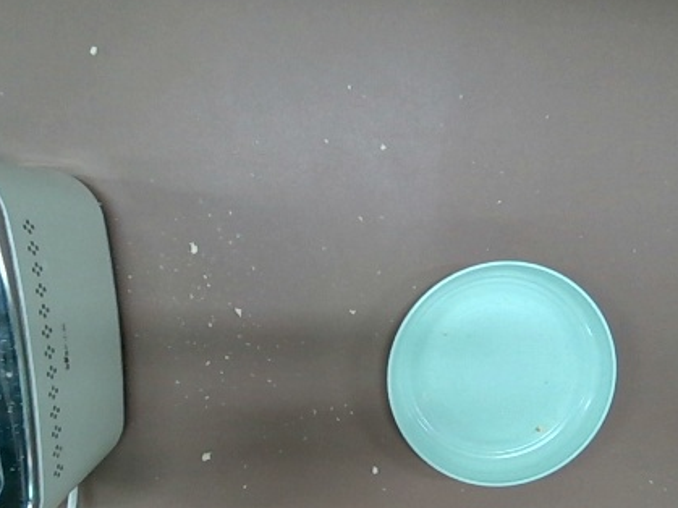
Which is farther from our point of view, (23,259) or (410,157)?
(410,157)

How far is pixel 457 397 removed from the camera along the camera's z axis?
0.55m

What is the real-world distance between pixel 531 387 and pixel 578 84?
26.4cm

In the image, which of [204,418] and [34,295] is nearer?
[34,295]

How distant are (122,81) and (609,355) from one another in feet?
1.55

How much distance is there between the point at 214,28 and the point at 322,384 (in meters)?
0.31

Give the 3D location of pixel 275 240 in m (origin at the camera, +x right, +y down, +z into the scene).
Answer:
(-0.053, -0.011, 0.541)

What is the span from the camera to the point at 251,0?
530mm

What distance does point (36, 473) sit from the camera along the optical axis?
0.37 m

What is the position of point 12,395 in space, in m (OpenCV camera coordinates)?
(-0.190, 0.082, 0.363)

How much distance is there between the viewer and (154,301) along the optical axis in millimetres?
542

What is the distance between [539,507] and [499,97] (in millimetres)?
370

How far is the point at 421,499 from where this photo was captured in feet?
1.82

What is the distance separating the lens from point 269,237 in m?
0.54

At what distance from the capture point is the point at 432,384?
0.54 m

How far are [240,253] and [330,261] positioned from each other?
0.08 metres

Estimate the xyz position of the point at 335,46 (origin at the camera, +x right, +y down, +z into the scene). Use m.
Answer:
(-0.002, -0.170, 0.533)

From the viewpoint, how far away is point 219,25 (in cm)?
53.1

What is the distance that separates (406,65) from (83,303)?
0.32 metres

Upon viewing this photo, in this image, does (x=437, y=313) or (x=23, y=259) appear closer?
(x=23, y=259)

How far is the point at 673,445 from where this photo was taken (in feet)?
1.82
